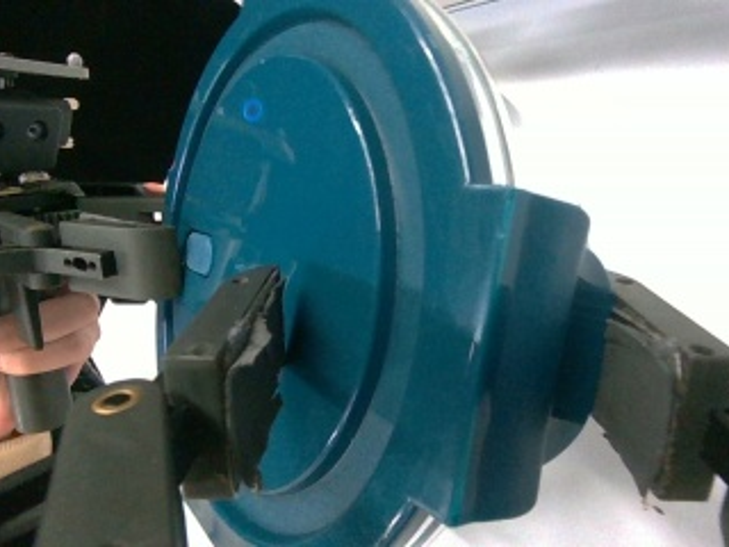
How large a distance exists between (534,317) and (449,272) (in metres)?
0.013

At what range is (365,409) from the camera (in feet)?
0.287

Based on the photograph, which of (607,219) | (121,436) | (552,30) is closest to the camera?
(121,436)

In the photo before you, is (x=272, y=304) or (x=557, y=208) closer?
(x=557, y=208)

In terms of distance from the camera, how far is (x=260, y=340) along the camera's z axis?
0.256 feet

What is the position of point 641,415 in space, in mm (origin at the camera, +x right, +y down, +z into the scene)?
(40, 21, 70)

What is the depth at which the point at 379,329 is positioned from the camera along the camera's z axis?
8.3 centimetres

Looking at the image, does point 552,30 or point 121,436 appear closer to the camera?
point 121,436

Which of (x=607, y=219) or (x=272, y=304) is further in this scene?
(x=607, y=219)

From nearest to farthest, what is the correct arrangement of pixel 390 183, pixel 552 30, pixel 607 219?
pixel 390 183 < pixel 607 219 < pixel 552 30

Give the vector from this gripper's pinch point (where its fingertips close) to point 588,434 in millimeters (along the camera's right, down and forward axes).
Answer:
(47, 37, 18)

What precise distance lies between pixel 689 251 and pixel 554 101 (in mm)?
76

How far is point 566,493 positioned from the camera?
129 millimetres

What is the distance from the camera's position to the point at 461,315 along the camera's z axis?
0.217ft

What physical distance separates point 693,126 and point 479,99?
0.324 feet

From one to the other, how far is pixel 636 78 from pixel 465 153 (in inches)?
4.63

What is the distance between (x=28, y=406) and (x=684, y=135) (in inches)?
11.42

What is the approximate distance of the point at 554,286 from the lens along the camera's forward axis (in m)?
0.066

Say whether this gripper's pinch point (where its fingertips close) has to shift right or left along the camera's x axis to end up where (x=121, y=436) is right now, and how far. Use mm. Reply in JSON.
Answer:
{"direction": "left", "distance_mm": 41}

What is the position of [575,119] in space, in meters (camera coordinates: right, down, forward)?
(0.072, -0.052, 0.165)

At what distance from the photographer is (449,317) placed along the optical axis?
68 millimetres

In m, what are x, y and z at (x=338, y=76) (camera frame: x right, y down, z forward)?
(-0.005, -0.037, 0.094)

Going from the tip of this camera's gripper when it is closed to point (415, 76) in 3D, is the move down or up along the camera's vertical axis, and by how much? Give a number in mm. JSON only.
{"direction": "up", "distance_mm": 37}

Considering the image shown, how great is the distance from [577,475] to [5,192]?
0.793 ft

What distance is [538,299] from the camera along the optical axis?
2.56 inches

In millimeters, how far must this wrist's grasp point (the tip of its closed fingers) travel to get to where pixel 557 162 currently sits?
86

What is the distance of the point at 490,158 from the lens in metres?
0.071
